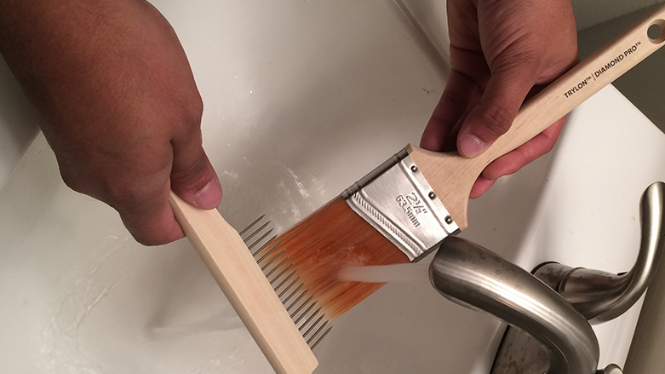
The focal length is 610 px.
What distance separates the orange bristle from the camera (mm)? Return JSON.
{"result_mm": 436}
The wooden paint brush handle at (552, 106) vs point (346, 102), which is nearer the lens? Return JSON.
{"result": "wooden paint brush handle at (552, 106)"}
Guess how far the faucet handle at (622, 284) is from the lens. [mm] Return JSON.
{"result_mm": 385}
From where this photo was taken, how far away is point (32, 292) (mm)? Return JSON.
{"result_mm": 449}
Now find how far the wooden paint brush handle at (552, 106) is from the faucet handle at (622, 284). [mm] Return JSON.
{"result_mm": 126}
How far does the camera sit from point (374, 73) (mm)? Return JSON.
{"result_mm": 563}
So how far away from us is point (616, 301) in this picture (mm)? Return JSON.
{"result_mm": 390}
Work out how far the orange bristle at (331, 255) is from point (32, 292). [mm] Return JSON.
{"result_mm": 222}
